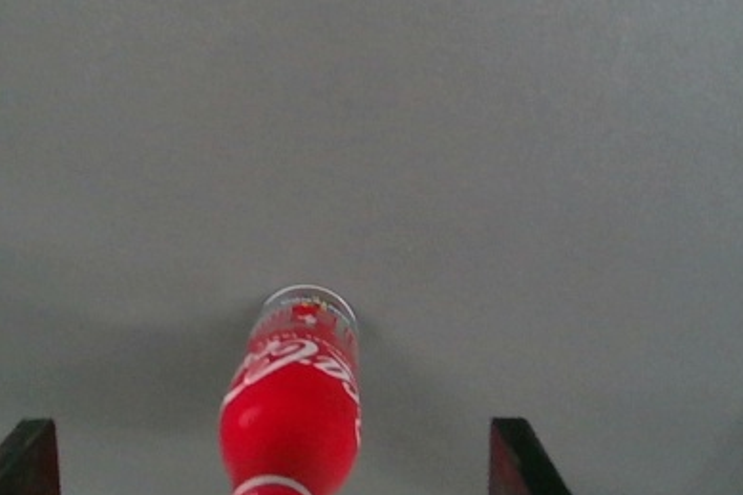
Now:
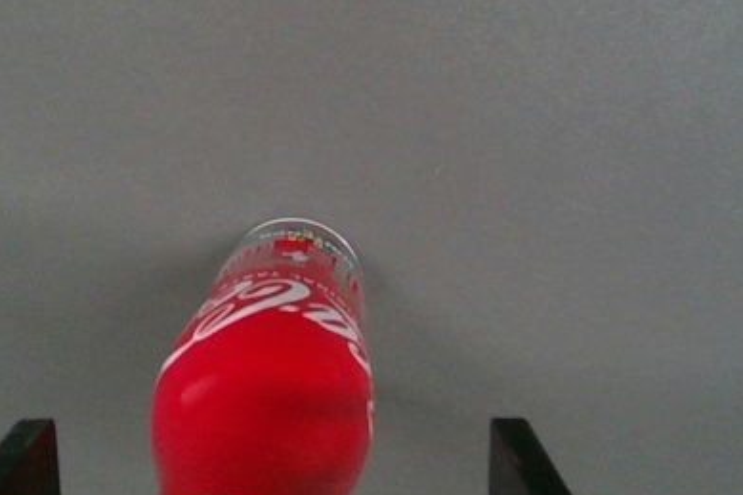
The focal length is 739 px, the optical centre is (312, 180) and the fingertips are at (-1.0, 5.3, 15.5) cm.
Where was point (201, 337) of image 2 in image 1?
[249, 382]
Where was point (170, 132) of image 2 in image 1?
[212, 220]
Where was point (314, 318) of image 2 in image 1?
[321, 367]
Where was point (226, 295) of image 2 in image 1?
[262, 351]
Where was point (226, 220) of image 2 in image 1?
[254, 286]
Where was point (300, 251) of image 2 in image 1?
[311, 314]
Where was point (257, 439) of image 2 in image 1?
[288, 446]
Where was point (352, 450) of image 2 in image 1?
[346, 453]
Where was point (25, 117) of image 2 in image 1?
[107, 204]
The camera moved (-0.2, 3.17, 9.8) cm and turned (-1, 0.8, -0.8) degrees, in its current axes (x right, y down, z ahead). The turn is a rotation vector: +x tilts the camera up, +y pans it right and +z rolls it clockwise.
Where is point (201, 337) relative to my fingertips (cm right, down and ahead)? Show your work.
In image 1: (249, 382)
Lens distortion: small
Corrected for the turn = (249, 382) rotated by (1, -0.8, 0.8) degrees = (236, 367)
Parallax in x = 236 - 201 = 35 px
Pixels from centre = 236 - 312 = -76 px
Depth = (focal length × move right - pixels from centre × move ahead) / parallax = (739 × (-0.2) - (-76) × 9.8) / 35 = (-147.8 - (-744.8)) / 35 = 597 / 35 = 17.1 cm
Right of the camera = (x - centre x) × depth / focal length = (201 - 312) × 17.1 / 739 = -2.6 cm
Down from the camera = (y - centre y) × depth / focal length = (337 - 180) × 17.1 / 739 = 3.6 cm
Offset = (right, down, depth) - fingertips = (-2.6, 3.6, 17.1) - (-1.0, 5.3, 15.5) = (-1.6, -1.7, 1.6) cm
Is that point where the fingertips would close? no
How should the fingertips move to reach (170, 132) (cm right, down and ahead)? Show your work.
In image 1: (212, 220)
Lens distortion: small
Corrected for the turn = (212, 220) rotated by (1, -0.8, 0.8) degrees = (201, 206)
Parallax in y = 206 - 132 = 74 px
Pixels from centre = 206 - 180 = 26 px
Depth = (focal length × move down - pixels from centre × move ahead) / parallax = (739 × 3.17 - 26 × 9.8) / 74 = (2342.63 - 254.8) / 74 = 2087.83 / 74 = 28.2 cm
Right of the camera = (x - centre x) × depth / focal length = (170 - 312) × 28.2 / 739 = -5.4 cm
Down from the camera = (y - centre y) × depth / focal length = (132 - 180) × 28.2 / 739 = -1.8 cm
Offset = (right, down, depth) - fingertips = (-5.4, -1.8, 28.2) - (-1.0, 5.3, 15.5) = (-4.4, -7.1, 12.7) cm
Is that point where the fingertips would close? no
